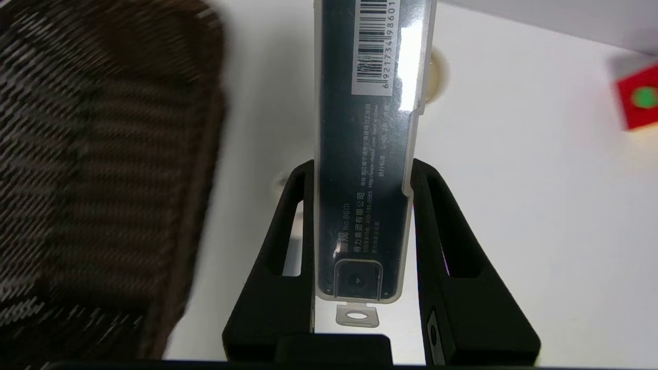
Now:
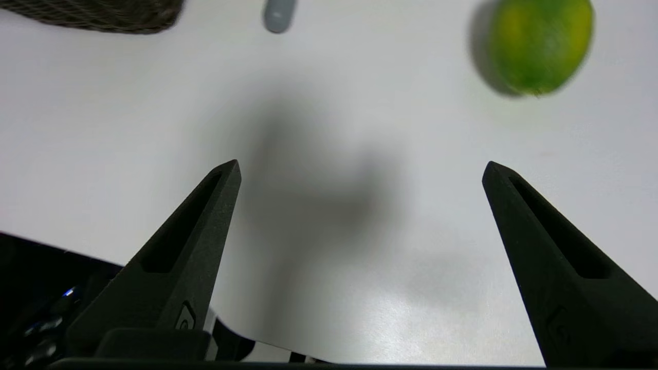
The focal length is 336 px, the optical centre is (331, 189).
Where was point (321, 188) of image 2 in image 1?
out of view
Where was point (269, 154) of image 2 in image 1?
out of view
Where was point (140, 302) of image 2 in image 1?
on the gripper
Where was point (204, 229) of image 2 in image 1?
on the gripper
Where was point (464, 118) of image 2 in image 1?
out of view
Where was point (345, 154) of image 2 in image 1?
out of view
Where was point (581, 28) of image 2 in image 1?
out of view
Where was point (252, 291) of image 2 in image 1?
out of view
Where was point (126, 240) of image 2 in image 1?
out of view
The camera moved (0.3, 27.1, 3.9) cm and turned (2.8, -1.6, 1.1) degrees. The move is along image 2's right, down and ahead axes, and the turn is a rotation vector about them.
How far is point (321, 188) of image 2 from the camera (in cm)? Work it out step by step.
Same point in image 1: out of view, so can't triangulate
Depth by eye ≈ 26.2 cm
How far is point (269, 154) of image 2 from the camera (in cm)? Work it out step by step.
Same point in image 1: out of view, so can't triangulate
Depth by eye ≈ 26.7 cm
